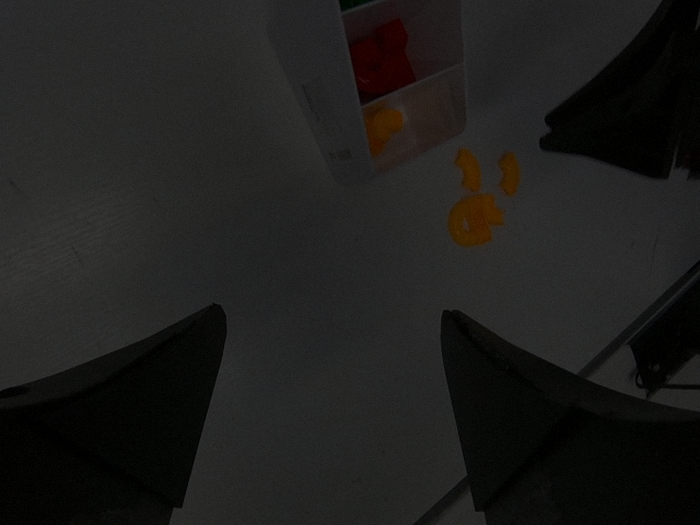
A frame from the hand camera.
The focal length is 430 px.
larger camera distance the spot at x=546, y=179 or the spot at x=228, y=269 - The spot at x=546, y=179.
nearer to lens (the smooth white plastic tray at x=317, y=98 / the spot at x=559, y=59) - The smooth white plastic tray at x=317, y=98.
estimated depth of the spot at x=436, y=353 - 423 millimeters.
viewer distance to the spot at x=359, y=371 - 390 millimeters.
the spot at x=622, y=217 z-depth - 520 millimeters.
